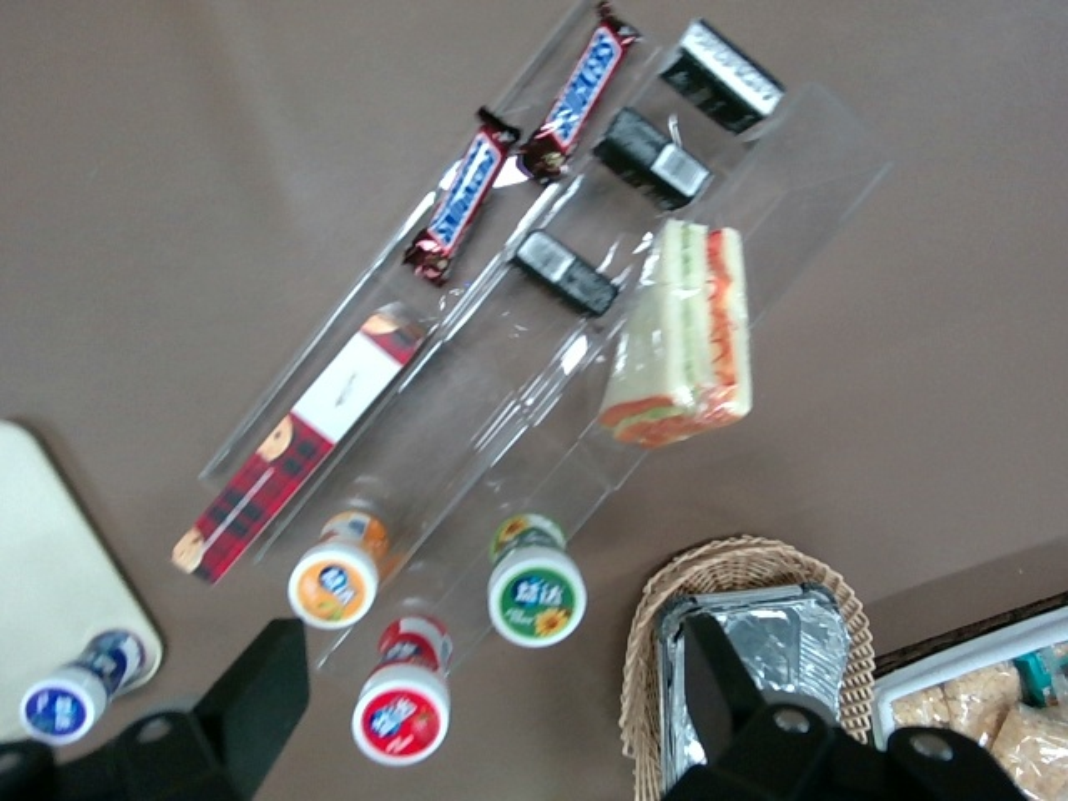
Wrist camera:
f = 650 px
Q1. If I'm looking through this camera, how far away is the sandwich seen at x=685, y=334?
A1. 34.9 centimeters

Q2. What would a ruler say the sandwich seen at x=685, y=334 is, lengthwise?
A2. 14.5 centimeters

